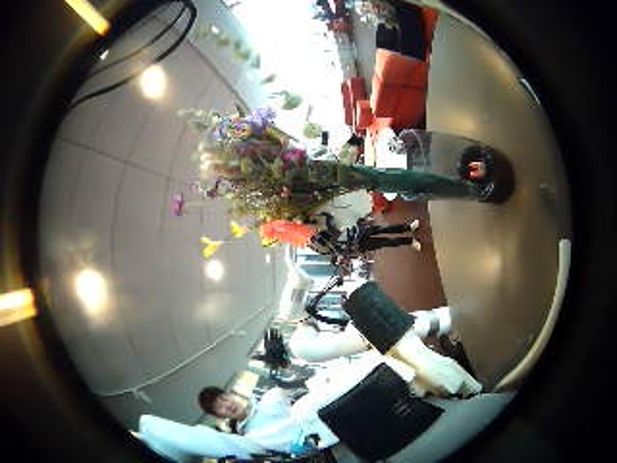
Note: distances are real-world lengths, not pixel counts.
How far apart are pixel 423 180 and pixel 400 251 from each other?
254.6 cm

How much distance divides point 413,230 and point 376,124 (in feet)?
5.240

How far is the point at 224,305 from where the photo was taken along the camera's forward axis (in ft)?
6.253

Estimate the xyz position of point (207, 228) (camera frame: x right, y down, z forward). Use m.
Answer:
(-1.319, 0.005, 1.766)

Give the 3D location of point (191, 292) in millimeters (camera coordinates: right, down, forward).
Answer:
(-1354, 773, 1392)

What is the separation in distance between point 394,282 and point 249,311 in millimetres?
2822

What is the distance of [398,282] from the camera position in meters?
2.197

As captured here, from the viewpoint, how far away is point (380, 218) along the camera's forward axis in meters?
3.203

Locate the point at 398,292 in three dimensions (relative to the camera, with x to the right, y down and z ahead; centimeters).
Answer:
(165.4, 112.5, 215.5)

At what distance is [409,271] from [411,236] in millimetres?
538

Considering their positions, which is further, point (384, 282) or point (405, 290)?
point (384, 282)

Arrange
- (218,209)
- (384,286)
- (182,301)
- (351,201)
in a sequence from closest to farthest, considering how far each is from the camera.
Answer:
(351,201) < (182,301) < (218,209) < (384,286)

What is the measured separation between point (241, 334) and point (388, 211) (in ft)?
11.940

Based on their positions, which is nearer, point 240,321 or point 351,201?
point 351,201

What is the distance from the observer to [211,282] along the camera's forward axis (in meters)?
1.736

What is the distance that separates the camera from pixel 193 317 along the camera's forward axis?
131.6cm

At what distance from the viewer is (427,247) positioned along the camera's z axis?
140.1 cm

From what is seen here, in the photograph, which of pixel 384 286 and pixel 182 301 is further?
pixel 384 286

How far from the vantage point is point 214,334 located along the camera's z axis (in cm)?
155.7

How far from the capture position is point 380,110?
114.8 cm

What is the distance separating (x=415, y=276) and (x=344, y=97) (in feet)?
14.633

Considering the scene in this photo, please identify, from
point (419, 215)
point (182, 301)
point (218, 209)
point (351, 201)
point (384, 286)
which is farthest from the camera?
point (384, 286)

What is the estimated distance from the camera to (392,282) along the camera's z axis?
8.132ft
